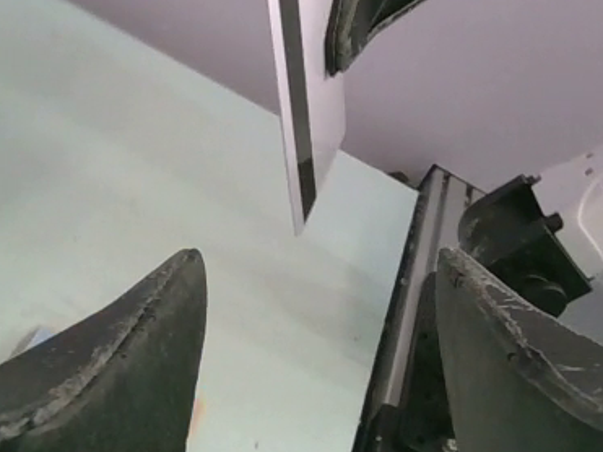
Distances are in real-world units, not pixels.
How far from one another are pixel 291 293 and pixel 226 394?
0.115m

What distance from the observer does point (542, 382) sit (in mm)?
79

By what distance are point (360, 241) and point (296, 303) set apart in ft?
0.399

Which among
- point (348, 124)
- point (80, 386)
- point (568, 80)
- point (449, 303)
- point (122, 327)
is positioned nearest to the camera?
point (80, 386)

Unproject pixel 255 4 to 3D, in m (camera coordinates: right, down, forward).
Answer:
(-0.050, -0.243, 0.753)

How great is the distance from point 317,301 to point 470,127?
334 millimetres

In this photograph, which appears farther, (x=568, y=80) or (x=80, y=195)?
(x=568, y=80)

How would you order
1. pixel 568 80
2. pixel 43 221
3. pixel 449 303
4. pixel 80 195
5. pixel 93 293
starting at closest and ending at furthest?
pixel 449 303 → pixel 93 293 → pixel 43 221 → pixel 80 195 → pixel 568 80

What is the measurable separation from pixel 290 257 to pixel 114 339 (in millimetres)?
465

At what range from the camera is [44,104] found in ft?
1.896

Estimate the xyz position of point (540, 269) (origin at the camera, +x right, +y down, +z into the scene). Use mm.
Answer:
(150, 27, 435)

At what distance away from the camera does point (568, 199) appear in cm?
42.9

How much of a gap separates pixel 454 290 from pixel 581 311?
24.20 inches

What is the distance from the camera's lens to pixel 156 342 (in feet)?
0.348

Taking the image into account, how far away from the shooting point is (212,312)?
478 mm

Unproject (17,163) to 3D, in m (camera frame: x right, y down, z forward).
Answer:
(-0.205, -0.046, 0.510)

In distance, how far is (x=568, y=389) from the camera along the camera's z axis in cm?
7.5

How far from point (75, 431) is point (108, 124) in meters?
0.549

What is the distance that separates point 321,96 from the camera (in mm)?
208

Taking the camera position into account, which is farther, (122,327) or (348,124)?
(348,124)

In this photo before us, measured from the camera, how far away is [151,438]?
10.4 centimetres

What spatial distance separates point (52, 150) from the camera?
1.759ft

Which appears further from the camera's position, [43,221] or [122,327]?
[43,221]
